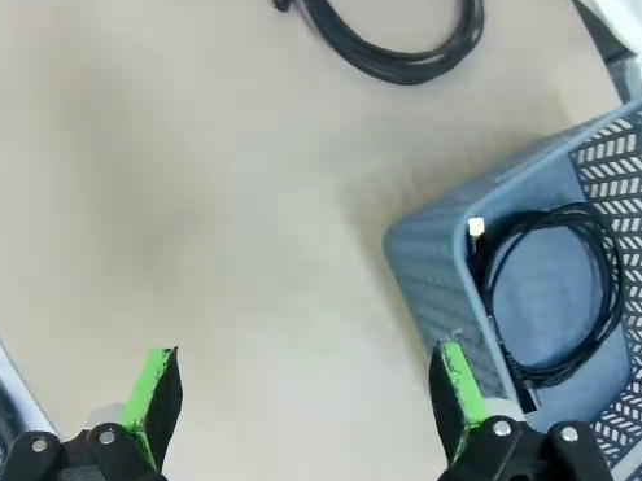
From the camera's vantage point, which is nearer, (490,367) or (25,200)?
(490,367)

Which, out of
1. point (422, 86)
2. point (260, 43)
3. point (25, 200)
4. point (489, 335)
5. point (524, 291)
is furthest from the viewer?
point (524, 291)

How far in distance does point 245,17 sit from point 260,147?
3.94 inches

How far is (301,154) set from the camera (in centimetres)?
32.8

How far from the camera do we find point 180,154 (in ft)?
1.01

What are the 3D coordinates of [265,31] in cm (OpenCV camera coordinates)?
(-4.0, -15.3, 32.0)

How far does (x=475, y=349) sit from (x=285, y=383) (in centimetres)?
14.3

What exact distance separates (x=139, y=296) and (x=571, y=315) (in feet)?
1.20

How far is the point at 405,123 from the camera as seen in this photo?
0.35 meters

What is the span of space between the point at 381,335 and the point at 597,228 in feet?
0.73

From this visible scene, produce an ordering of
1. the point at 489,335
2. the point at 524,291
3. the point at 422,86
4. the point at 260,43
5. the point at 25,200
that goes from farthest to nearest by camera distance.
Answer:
the point at 524,291, the point at 422,86, the point at 260,43, the point at 25,200, the point at 489,335

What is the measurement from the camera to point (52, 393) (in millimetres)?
290

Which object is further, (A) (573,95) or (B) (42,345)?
(A) (573,95)

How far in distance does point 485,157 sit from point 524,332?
0.15 metres

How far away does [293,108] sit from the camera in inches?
12.85

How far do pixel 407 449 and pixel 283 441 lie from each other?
0.340 feet

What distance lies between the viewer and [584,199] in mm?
386

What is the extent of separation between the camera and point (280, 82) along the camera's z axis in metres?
0.32

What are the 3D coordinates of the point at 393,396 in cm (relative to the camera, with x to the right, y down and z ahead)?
(5.7, 12.1, 35.0)

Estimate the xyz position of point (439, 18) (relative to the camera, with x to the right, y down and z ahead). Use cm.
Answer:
(10.0, -18.3, 35.2)

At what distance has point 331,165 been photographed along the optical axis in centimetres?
33.4

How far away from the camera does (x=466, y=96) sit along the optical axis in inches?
14.13

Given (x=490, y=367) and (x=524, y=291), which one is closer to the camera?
(x=490, y=367)
